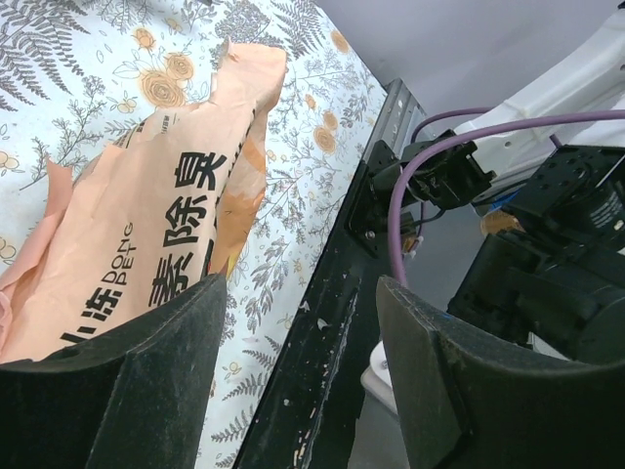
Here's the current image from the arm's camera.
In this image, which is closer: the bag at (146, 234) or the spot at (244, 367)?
The bag at (146, 234)
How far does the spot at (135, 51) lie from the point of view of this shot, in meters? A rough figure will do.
0.35 meters
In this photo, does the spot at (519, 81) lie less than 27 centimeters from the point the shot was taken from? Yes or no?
No
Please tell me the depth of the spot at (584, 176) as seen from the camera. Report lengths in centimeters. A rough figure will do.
27 centimeters
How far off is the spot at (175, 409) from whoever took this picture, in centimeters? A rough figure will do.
9 centimeters
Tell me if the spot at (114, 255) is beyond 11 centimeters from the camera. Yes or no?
Yes
